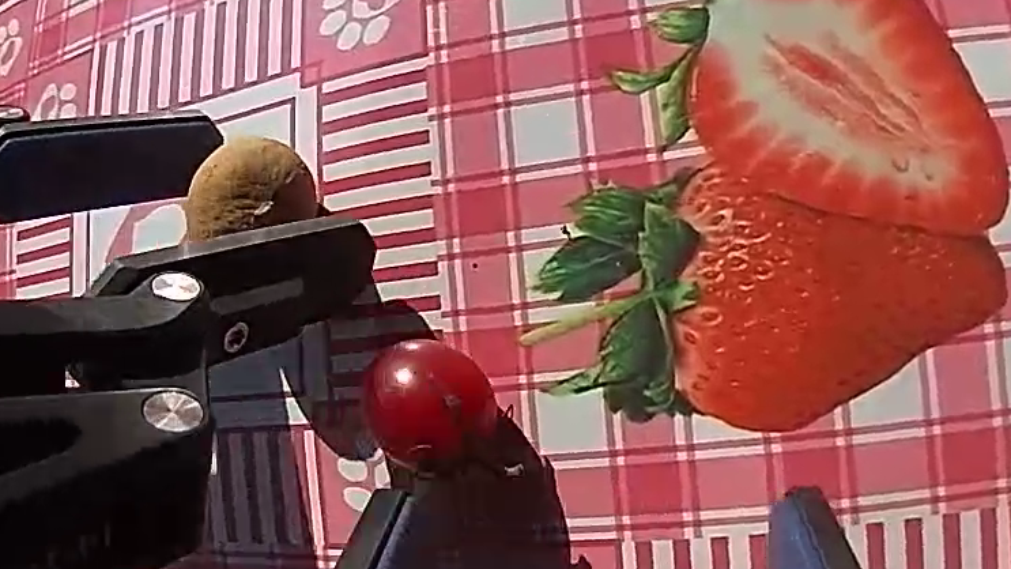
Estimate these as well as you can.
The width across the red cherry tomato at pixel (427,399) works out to 1.9 cm.
